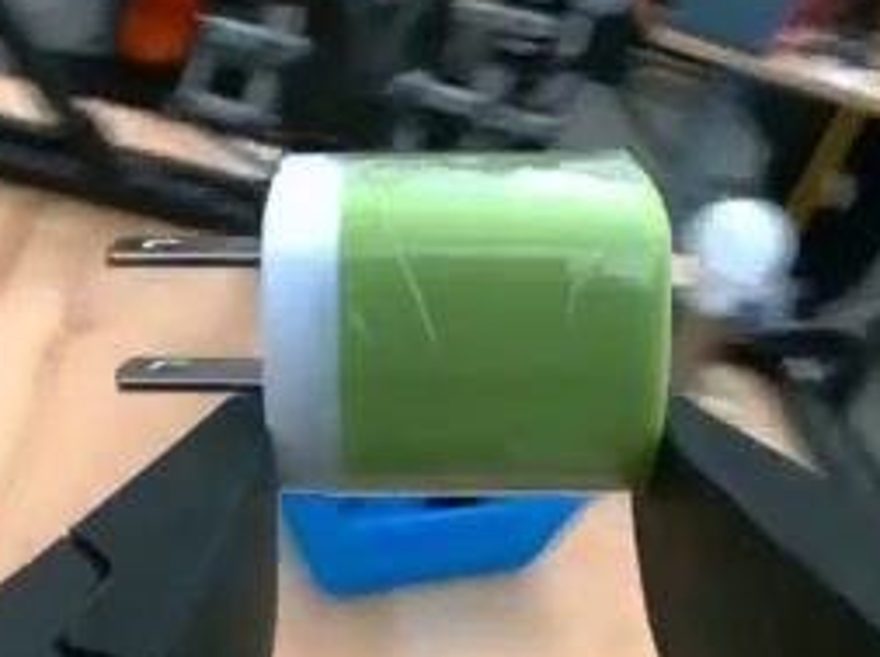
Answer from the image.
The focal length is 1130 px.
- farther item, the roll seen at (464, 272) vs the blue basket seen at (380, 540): The blue basket
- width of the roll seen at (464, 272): 3 centimeters
